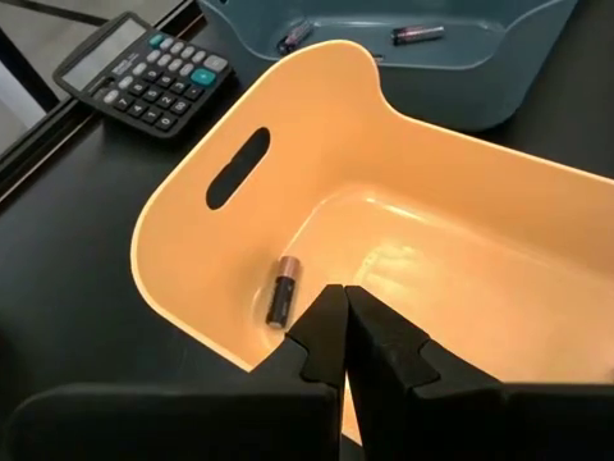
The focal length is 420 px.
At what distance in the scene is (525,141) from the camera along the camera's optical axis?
347mm

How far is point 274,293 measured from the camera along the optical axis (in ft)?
0.951

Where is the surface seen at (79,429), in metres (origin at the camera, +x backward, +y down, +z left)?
(-0.035, 0.017, 0.020)

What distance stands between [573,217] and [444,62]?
22.2 centimetres

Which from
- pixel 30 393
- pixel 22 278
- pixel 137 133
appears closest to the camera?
pixel 30 393

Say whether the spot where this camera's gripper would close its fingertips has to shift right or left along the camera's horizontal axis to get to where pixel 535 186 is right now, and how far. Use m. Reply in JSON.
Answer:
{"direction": "right", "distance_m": 0.127}

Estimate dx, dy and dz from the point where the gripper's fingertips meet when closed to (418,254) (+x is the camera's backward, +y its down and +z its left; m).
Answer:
(-0.190, -0.003, -0.071)

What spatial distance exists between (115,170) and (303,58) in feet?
0.797

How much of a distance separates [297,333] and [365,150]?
0.783 ft

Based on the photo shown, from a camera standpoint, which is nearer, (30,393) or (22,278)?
(30,393)

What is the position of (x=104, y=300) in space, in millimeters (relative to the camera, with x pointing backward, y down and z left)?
(-321, 55, 159)

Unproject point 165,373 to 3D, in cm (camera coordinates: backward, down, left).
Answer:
(-28.1, 9.8, 9.7)

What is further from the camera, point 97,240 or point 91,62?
point 91,62

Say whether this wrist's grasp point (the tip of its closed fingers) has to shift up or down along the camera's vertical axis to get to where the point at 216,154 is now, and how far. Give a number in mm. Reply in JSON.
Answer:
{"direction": "up", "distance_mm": 61}

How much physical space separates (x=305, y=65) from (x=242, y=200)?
90 mm

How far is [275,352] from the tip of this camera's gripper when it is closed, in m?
0.043

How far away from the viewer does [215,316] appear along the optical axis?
9.79 inches

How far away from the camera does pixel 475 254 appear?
292mm

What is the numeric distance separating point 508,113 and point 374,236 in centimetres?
16.0

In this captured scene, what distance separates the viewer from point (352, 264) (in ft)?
0.991

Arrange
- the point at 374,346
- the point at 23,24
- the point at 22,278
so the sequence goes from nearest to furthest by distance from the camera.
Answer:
the point at 374,346, the point at 22,278, the point at 23,24

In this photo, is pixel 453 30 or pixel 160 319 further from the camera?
pixel 453 30

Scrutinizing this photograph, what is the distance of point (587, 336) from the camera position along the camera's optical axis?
0.252 metres

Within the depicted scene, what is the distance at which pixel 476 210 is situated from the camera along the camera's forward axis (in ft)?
0.940

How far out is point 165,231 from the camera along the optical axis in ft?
0.670

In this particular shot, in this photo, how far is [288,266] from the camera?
297 mm
